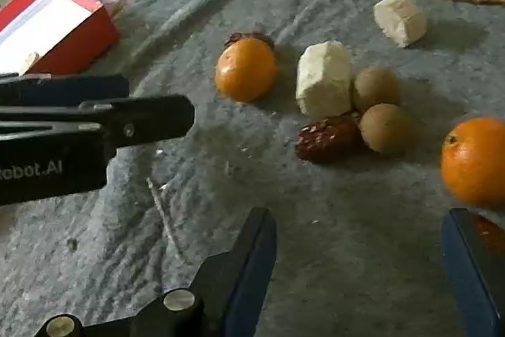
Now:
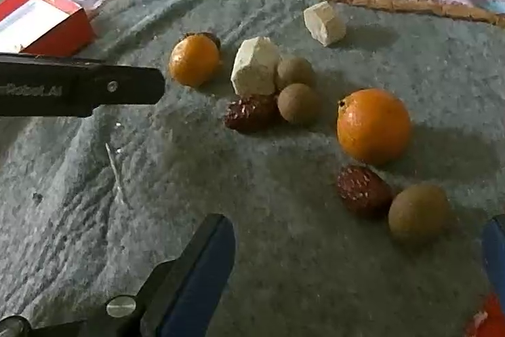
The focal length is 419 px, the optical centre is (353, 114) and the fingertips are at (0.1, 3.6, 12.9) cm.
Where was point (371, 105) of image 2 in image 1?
[486, 140]
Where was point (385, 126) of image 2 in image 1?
[503, 165]
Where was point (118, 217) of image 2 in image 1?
[174, 274]
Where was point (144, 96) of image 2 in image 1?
[175, 132]
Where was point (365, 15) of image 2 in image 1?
[444, 7]
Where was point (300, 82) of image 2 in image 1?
[386, 101]
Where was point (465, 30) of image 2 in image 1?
out of view
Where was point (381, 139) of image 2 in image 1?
[498, 180]
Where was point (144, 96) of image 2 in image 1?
[176, 132]
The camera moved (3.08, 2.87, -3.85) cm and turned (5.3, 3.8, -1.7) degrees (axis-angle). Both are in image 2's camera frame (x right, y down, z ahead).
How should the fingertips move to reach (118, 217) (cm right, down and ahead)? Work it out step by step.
In image 1: (174, 274)
Lens distortion: noticeable, but triangulation still works here
Corrected for the turn = (174, 274) rotated by (-5.3, -3.8, 1.7) degrees = (126, 320)
Parallax in y = 320 − 217 = 103 px
Pixels from centre = 320 − 114 = 206 px
Depth = (focal length × move down − pixels from centre × move ahead) ÷ parallax = (419 × 2.87 − 206 × (-3.85)) ÷ 103 = (1202.53 − (-793.1)) ÷ 103 = 1995.63 ÷ 103 = 19.4 cm
Right of the camera ≈ -12.6 cm
Down from the camera ≈ 5.5 cm
From the fingertips = (right, down, depth) − fingertips = (-12.6, 5.5, 19.4) − (0.1, 3.6, 12.9) = (-12.7, 1.9, 6.5) cm
Between the fingers? no
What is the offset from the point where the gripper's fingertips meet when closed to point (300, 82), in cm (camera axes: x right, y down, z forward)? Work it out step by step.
In image 1: (386, 101)
Lens distortion: small
Corrected for the turn = (386, 101) rotated by (-5.3, -3.8, 1.7) degrees = (358, 140)
Parallax in x = 358 − 300 = 58 px
Pixels from centre = 358 − 353 = 5 px
Depth = (focal length × move right − pixels from centre × move ahead) ÷ parallax = (419 × 3.08 − 5 × (-3.85)) ÷ 58 = (1290.52 − (-19.25)) ÷ 58 = 1309.77 ÷ 58 = 22.6 cm
Right of the camera = (x − centre x) × depth ÷ focal length = (300 − 353) × 22.6 ÷ 419 = -2.9 cm
Down from the camera = (y − centre y) × depth ÷ focal length = (82 − 114) × 22.6 ÷ 419 = -1.7 cm
From the fingertips = (right, down, depth) − fingertips = (-2.9, -1.7, 22.6) − (0.1, 3.6, 12.9) = (-3.0, -5.3, 9.7) cm
Between the fingers? no
